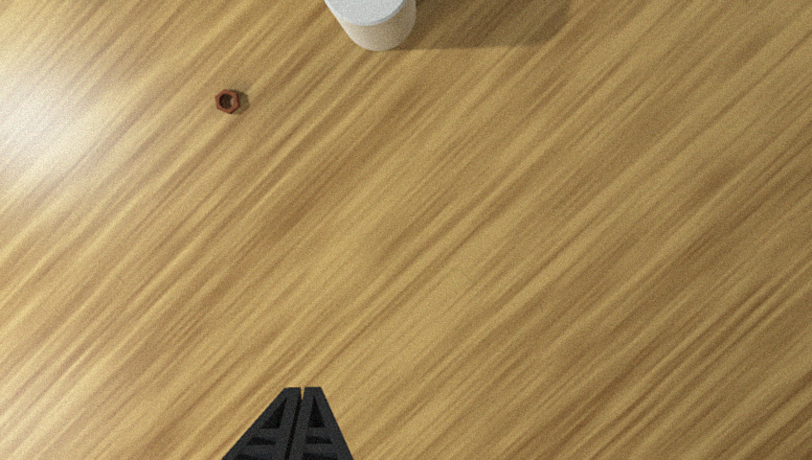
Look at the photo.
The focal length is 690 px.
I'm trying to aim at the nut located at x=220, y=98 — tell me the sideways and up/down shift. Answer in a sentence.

Jog 63 mm to the left and 2 mm up.

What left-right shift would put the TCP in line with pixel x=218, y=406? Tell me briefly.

70 mm to the left to line up with pixel x=218, y=406.

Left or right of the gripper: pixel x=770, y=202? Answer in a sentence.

That's right.

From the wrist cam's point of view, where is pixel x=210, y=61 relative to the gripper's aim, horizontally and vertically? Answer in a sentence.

Jog 68 mm to the left and 17 mm up.

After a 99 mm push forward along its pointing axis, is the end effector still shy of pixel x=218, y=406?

Yes

